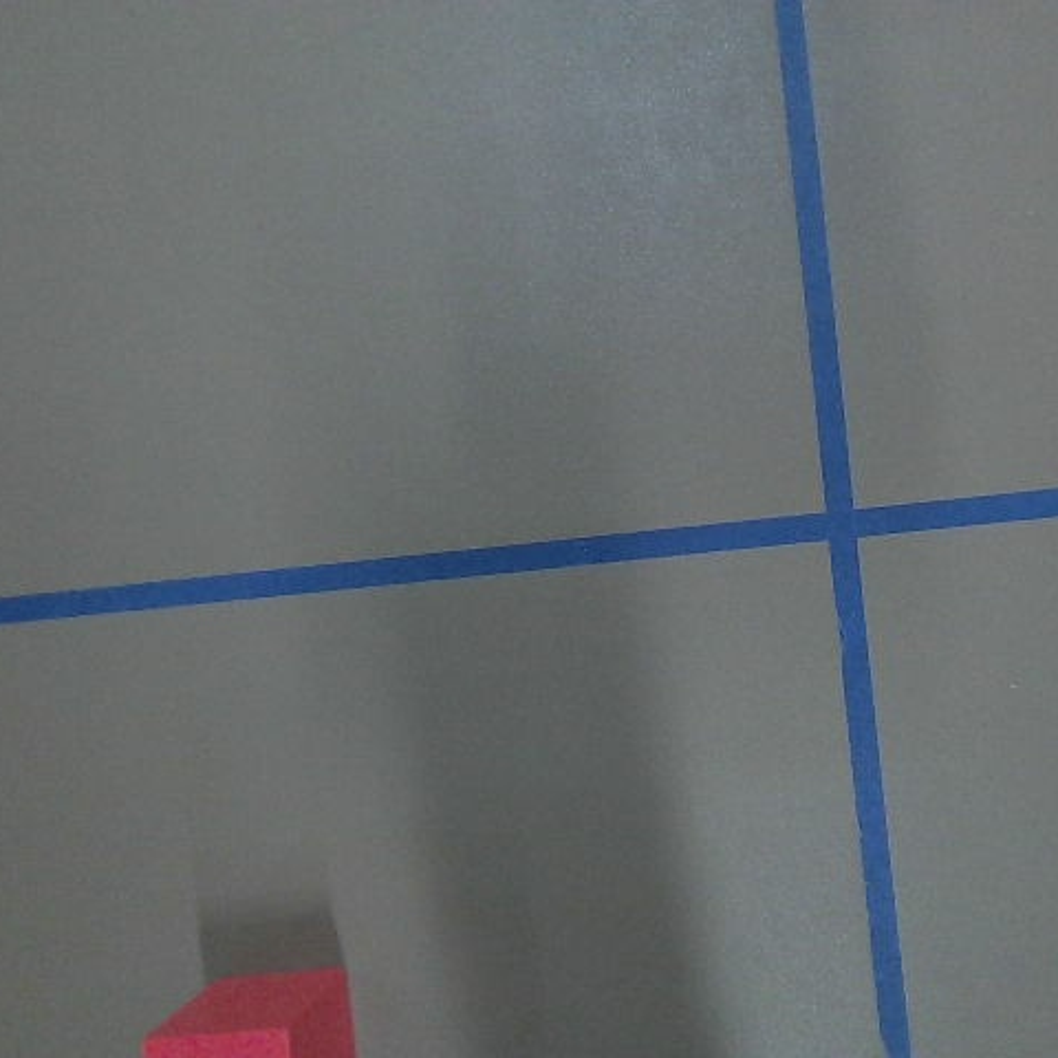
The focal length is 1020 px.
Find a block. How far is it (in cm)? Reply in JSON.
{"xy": [265, 1015], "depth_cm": 33.9}
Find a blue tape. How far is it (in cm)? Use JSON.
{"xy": [834, 439], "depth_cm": 36.8}
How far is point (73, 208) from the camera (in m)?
0.39
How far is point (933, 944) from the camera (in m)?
0.36
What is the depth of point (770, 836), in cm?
36.7
